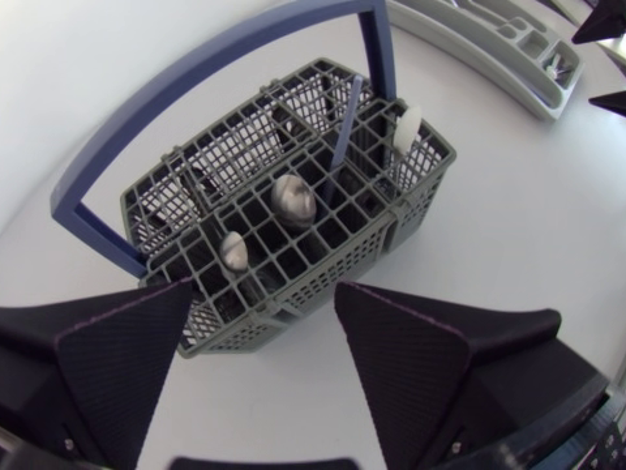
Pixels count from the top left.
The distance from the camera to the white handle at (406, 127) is 16.1 cm.
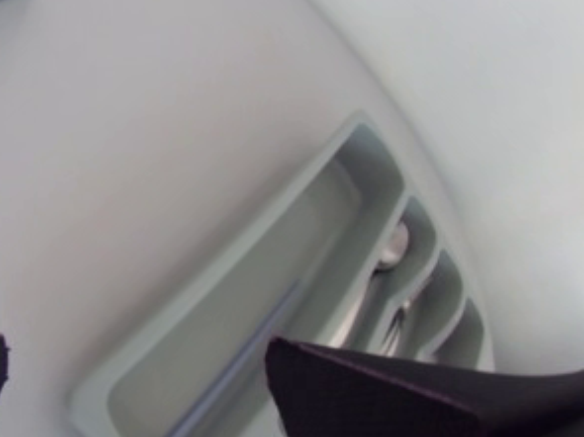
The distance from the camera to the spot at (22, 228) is 21.4 cm.
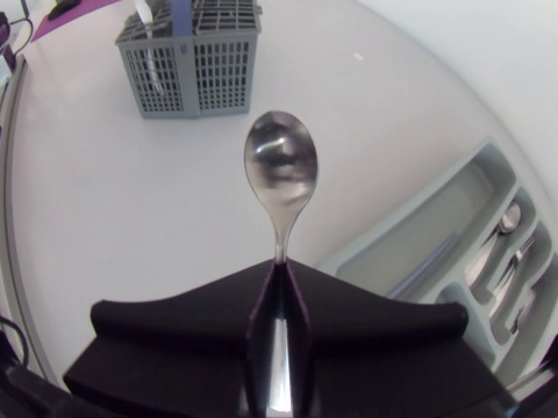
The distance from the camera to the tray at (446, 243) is 27.8 cm.
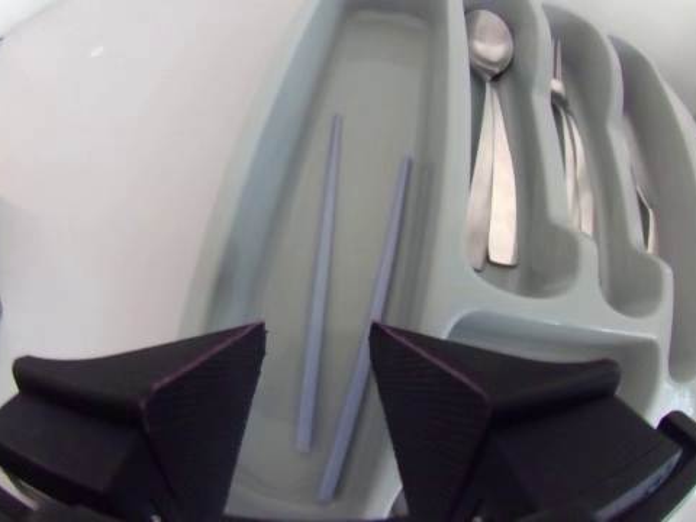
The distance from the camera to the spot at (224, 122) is 18.5 cm.
